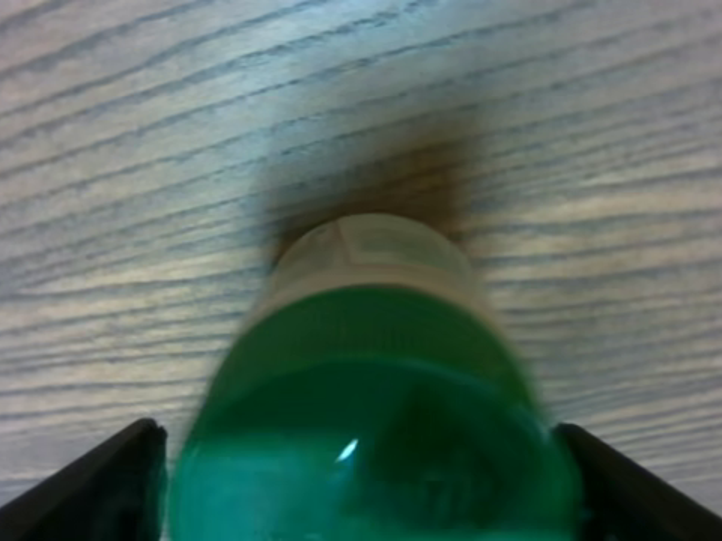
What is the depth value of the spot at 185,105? About 13.8 cm.
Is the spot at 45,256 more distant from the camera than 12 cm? Yes.
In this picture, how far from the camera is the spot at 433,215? About 14.5 cm.
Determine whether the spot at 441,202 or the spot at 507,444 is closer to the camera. The spot at 507,444.
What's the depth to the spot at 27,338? About 16.5 cm.
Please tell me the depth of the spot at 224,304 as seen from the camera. About 15.8 cm.
